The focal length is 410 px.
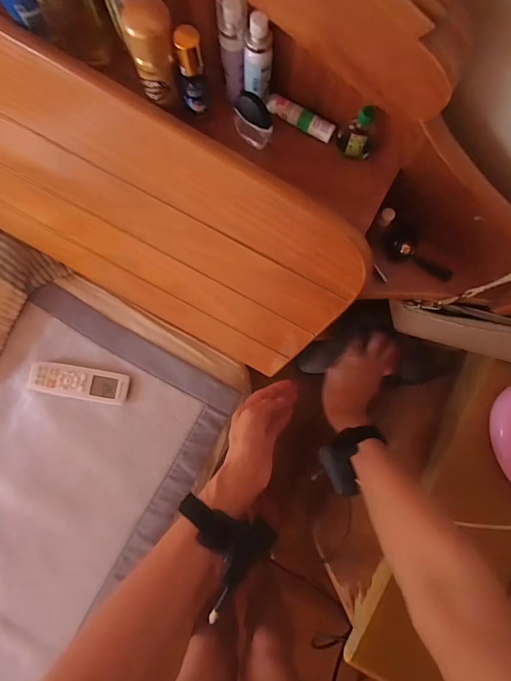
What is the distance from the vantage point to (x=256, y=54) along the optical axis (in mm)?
316

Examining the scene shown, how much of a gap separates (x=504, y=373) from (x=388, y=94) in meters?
0.412

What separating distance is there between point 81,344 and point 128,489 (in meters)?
0.261

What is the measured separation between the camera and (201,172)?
1.212 feet

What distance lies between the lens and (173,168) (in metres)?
0.384

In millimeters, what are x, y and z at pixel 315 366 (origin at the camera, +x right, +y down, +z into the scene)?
(104, 45, 718)

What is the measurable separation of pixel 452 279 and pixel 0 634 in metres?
0.857

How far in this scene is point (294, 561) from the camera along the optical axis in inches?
45.58

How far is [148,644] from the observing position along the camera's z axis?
35.7cm

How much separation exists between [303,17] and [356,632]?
63.5 cm

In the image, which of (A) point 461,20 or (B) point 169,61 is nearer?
(A) point 461,20

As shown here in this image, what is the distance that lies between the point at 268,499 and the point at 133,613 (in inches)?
37.15

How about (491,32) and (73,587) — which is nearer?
(491,32)

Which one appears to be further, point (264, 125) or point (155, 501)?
point (155, 501)

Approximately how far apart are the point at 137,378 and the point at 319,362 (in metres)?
0.313

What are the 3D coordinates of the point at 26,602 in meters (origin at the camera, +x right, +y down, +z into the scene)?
(-0.365, 0.418, 0.655)

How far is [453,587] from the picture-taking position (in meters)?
0.331

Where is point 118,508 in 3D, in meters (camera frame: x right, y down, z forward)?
(-0.231, 0.285, 0.696)

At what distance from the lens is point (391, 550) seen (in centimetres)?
40.1

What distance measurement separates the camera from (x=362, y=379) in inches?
22.85

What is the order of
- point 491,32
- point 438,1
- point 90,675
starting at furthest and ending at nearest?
point 90,675 → point 491,32 → point 438,1

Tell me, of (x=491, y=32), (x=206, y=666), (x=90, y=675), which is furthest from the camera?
(x=206, y=666)

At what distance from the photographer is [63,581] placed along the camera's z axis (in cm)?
66.7
